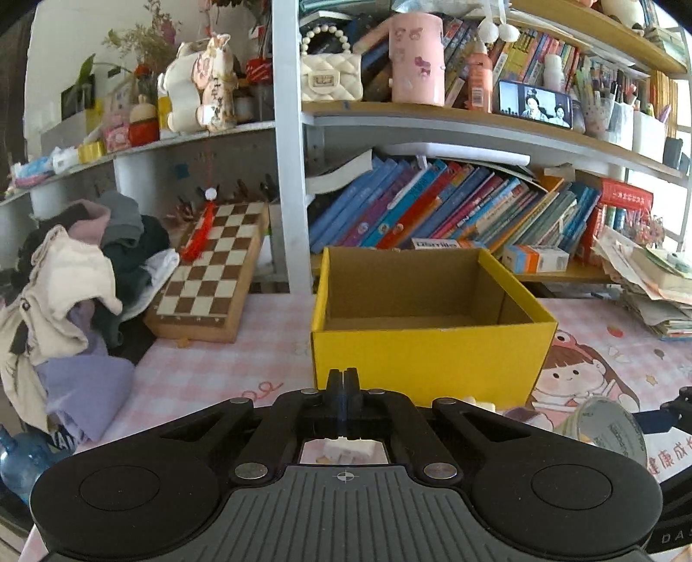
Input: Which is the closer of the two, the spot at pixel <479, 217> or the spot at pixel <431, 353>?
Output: The spot at pixel <431, 353>.
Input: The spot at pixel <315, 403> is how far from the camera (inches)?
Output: 3.9 in.
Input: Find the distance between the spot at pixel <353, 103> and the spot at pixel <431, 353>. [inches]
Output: 15.4 in.
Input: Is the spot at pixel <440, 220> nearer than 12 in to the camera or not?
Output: No.
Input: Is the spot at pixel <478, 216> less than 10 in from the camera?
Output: No.
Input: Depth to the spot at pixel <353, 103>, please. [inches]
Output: 17.1 in.
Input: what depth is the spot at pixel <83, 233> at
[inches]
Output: 15.8 in.
